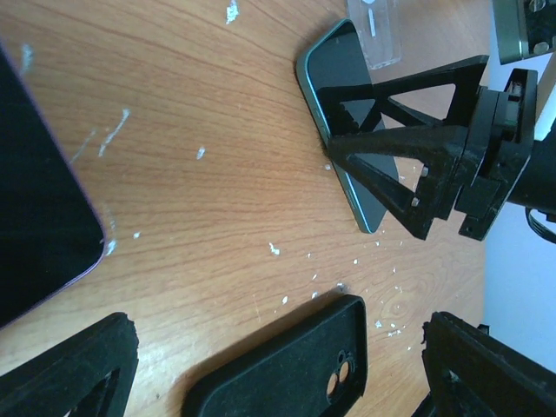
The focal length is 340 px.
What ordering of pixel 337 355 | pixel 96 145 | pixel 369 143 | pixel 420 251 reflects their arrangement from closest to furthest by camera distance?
pixel 96 145 → pixel 369 143 → pixel 337 355 → pixel 420 251

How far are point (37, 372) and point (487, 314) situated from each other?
83.6 centimetres

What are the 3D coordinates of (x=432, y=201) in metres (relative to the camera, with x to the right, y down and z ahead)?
(0.086, -0.004, 0.184)

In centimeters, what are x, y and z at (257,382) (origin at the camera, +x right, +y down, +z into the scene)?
(-0.9, 8.9, 17.3)

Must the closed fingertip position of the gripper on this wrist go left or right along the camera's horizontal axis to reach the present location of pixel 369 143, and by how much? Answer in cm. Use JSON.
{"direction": "right", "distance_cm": 5.4}

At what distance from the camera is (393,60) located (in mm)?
303

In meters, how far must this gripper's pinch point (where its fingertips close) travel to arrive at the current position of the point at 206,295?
0.067

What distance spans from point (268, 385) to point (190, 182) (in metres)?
0.115

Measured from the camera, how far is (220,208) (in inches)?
6.21

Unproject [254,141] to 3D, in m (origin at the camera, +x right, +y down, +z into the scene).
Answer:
(-0.010, -0.035, 0.175)

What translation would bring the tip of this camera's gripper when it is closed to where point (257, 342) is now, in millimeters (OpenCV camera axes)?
(-11, 36, 84)

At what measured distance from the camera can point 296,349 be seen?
19.8 centimetres

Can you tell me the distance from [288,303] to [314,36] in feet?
0.541

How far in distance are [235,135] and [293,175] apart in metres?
0.048

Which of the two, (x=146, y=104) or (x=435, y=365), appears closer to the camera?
(x=435, y=365)

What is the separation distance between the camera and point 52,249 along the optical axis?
0.100 meters

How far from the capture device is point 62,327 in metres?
0.109

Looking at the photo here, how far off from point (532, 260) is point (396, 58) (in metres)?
0.578

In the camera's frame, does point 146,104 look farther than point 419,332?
No

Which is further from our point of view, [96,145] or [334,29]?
[334,29]

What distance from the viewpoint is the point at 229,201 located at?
162 millimetres

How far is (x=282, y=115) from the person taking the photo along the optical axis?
0.625 ft

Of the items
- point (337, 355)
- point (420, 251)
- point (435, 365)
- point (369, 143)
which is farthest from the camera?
point (420, 251)

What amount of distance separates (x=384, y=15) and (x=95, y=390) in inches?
12.84

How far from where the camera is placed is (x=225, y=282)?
161mm

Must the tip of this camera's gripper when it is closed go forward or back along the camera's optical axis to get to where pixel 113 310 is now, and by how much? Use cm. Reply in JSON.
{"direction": "forward", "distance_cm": 2.6}

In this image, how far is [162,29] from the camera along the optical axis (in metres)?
0.133
